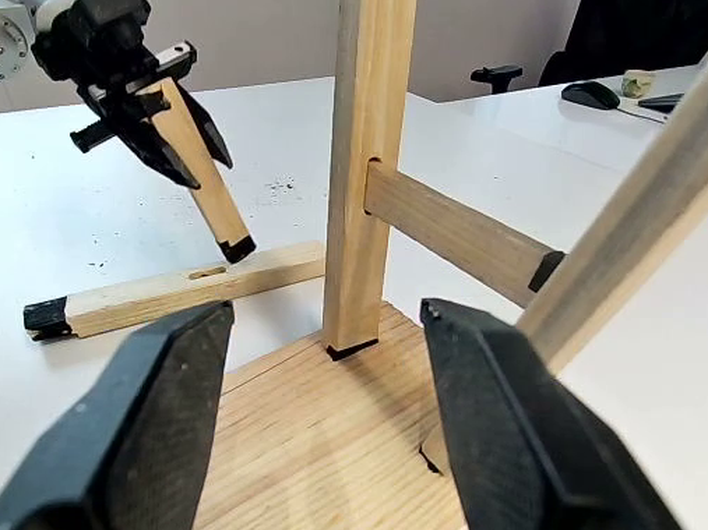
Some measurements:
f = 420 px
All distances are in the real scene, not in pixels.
(1) Between pixel (571, 414) and pixel (644, 77), what's the distance?
Solution: approximately 39.5 inches
(2) Where along the depth axis is pixel (571, 414), counting from the camera?
Solution: approximately 2.4 inches
(3) What depth does the camera see pixel (360, 135) at?
Solution: approximately 8.3 inches
(4) What's the camera's distance to pixel (242, 416)?
Solution: approximately 9.1 inches
(5) What's the range from the camera to pixel (521, 407)?
Solution: approximately 2.4 inches
(6) Do you think pixel (644, 77) or pixel (538, 184) is closer to the camera?
Solution: pixel (538, 184)
(7) I'm wondering how far pixel (538, 184) is from pixel (381, 23).
Solution: approximately 15.2 inches
(8) Camera distance of pixel (381, 23)?
Solution: approximately 7.5 inches
